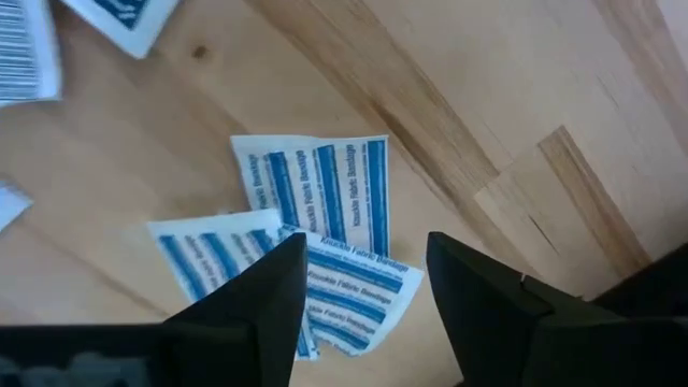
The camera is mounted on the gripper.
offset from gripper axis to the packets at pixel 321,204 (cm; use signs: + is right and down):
(-1.9, -0.3)
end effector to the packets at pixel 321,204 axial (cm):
3.3
